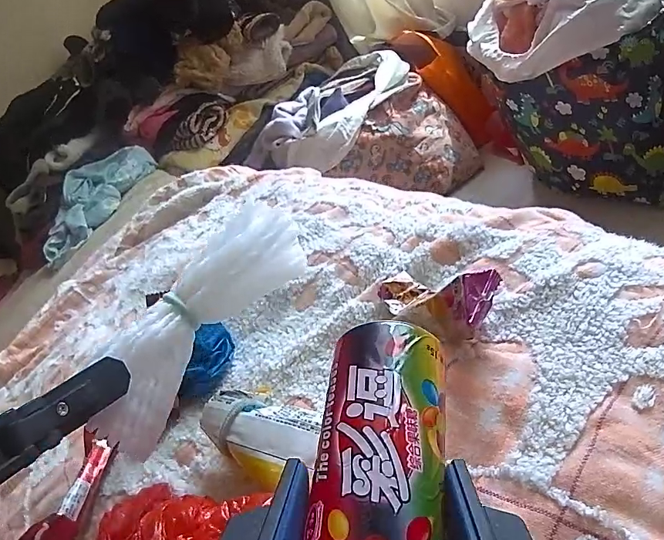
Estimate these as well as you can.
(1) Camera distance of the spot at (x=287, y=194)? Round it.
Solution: 46cm.
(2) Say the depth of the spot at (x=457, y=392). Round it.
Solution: 19cm.
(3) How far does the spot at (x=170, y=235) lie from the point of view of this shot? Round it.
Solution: 57cm.
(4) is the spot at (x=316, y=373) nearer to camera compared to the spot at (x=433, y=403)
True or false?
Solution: False.
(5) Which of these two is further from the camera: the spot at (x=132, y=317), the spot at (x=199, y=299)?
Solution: The spot at (x=132, y=317).
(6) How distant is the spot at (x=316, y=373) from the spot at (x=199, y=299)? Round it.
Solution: 7cm.
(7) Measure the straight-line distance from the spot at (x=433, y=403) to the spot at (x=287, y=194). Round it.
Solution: 36cm.
